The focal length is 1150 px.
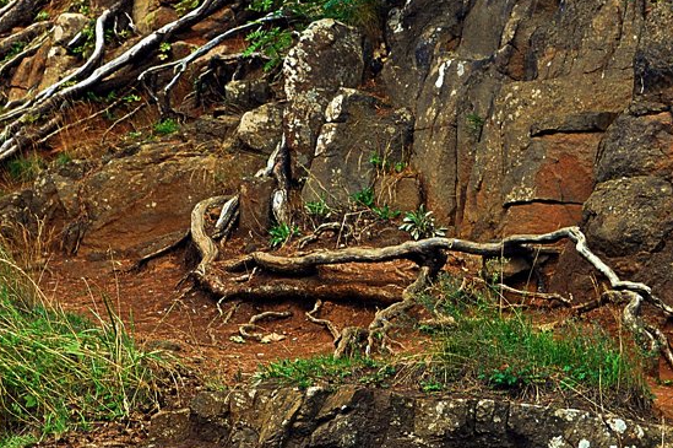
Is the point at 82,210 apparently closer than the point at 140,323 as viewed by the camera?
No

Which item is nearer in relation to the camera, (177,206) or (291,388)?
(291,388)

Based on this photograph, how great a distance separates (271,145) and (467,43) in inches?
63.8

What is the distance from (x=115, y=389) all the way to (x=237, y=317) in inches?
60.9

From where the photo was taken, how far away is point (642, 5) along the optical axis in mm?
7449

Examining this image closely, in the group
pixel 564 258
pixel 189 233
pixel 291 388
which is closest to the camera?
pixel 291 388

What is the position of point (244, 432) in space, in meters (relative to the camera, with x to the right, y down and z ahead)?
(-0.43, 0.96, 5.31)

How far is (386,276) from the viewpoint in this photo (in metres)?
7.25

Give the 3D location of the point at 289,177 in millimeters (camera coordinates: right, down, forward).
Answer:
(-335, -332, 8235)

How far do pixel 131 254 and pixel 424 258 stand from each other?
2.29m

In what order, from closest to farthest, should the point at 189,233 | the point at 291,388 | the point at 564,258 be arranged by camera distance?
1. the point at 291,388
2. the point at 564,258
3. the point at 189,233

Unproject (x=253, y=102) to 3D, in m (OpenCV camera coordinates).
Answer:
(-0.67, -0.97, 9.24)

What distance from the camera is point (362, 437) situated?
5.12 meters

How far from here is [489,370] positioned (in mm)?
5441

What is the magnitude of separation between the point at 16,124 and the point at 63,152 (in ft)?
1.75

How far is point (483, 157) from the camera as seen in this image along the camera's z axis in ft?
24.7

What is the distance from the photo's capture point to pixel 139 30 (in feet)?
34.1

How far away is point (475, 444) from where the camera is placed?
5.12 metres

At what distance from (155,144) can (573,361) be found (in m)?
4.52

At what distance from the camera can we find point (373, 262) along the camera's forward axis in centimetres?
723

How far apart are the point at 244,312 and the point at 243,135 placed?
188 cm

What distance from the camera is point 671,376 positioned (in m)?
6.02

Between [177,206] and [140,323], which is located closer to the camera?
[140,323]
